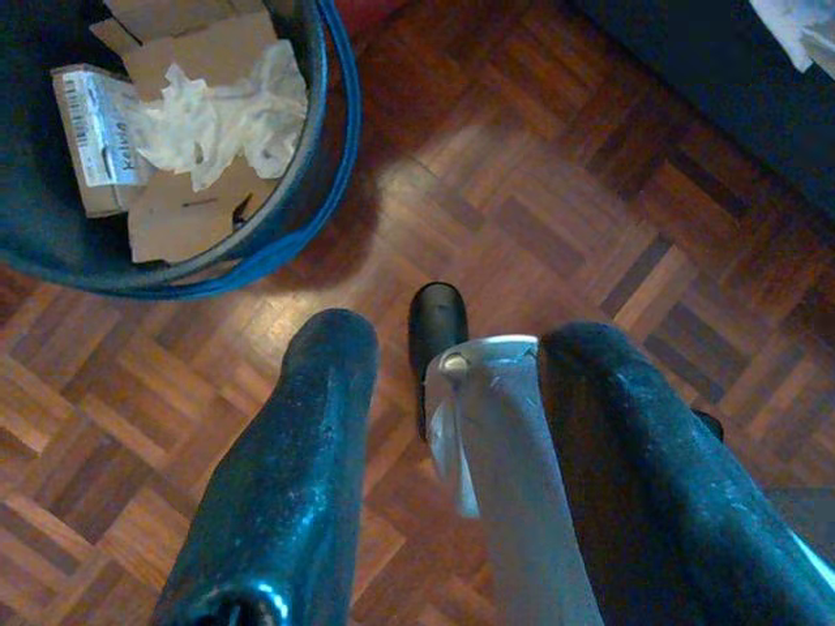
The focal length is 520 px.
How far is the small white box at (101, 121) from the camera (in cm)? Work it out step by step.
Physical size: about 12.7 cm
Opposite edges: (87, 64), (124, 211)
Size in the image = sqrt((124 - 87)^2 + (211 - 64)^2) = 152 px
Depth = focal length * physical size / size in the image = 520 * 12.7 / 152 = 43.4 cm
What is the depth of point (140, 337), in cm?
63.9
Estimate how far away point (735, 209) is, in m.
0.645
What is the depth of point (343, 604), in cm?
6.3
